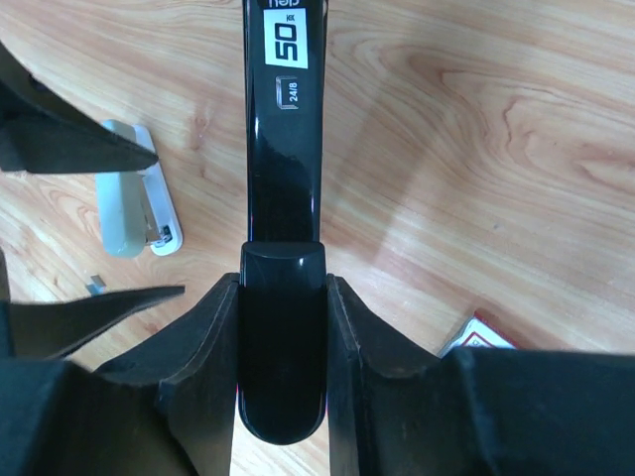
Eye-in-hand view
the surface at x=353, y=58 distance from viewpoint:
262 mm
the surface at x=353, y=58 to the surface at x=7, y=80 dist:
186 mm
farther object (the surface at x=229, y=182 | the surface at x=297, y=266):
the surface at x=229, y=182
